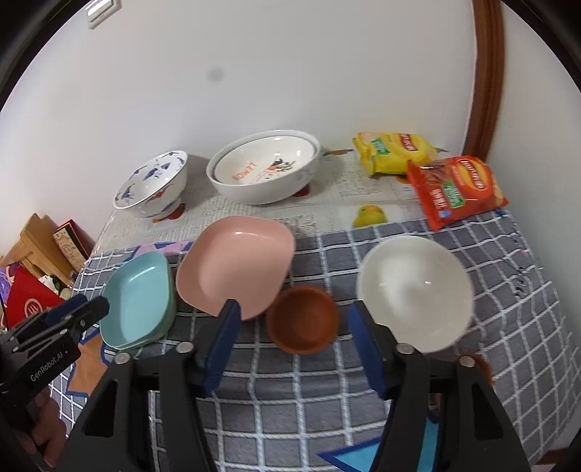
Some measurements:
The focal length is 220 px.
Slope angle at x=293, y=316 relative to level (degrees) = 31°
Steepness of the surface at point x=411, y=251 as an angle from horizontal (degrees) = 52°
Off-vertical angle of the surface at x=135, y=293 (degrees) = 85°
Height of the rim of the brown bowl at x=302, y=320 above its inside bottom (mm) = 21 mm
